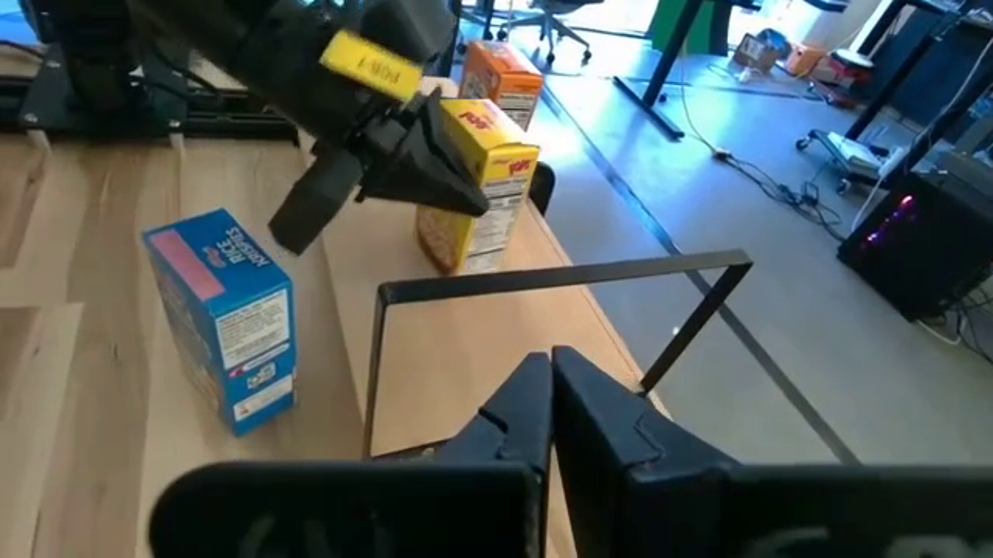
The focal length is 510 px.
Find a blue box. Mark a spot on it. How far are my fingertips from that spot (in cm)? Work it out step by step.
Where the fingertips would meet: at (553, 364), depth: about 10.9 cm
Blue box: at (225, 287), depth: about 24.5 cm
Forward = object depth - fingertip depth = 24.5 - 10.9 = 13.6 cm
Right of the fingertips: about -14.7 cm
Down from the fingertips: about -1.4 cm
Straight-line distance = sqrt(forward^2 + right^2 + down^2) = sqrt(13.6^2 + (-14.7)^2 + (-1.4)^2) = 20.1 cm
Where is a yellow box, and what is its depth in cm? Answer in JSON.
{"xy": [463, 241], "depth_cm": 36.5}
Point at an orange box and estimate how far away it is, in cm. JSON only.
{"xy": [501, 76], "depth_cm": 40.8}
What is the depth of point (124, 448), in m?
0.294
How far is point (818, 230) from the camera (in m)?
2.573
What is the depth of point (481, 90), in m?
0.434
